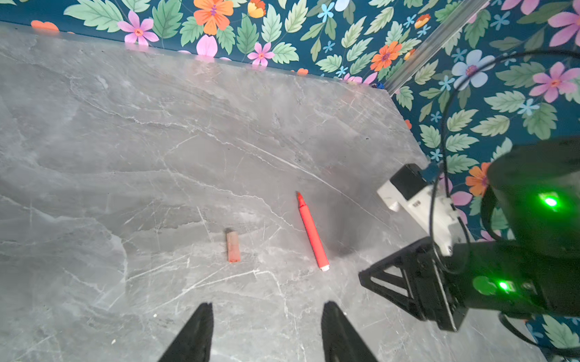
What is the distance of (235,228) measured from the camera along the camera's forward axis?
12.81 inches

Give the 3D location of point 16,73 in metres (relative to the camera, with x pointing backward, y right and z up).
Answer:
(-0.275, -0.362, 0.134)

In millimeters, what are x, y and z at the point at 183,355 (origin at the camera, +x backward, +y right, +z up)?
(-62, -30, -46)

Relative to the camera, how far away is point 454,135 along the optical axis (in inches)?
26.92

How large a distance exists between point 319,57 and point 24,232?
0.625 m

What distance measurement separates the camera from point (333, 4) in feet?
1.649

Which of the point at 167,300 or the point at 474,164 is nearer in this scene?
the point at 167,300

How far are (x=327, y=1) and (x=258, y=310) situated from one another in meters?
0.554

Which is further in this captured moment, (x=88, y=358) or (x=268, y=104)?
(x=268, y=104)

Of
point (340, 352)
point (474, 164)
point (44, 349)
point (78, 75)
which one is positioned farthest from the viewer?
point (474, 164)

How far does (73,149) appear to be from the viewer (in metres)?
0.269

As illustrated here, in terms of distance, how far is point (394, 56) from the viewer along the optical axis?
0.705 meters

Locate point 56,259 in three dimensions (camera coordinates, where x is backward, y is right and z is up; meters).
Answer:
(-0.218, -0.243, -0.076)

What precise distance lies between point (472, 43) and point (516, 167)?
24.87 inches

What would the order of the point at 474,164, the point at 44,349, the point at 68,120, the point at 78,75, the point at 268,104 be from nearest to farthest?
1. the point at 44,349
2. the point at 68,120
3. the point at 78,75
4. the point at 268,104
5. the point at 474,164

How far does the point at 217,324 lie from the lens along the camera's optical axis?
26.3cm

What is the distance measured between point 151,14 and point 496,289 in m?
0.568

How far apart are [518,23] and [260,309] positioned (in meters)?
0.779

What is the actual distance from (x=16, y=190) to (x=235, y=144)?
272 mm

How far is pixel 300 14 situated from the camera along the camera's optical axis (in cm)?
49.0

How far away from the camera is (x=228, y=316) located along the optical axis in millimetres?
273

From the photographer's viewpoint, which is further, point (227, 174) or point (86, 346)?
point (227, 174)

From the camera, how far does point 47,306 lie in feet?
0.656
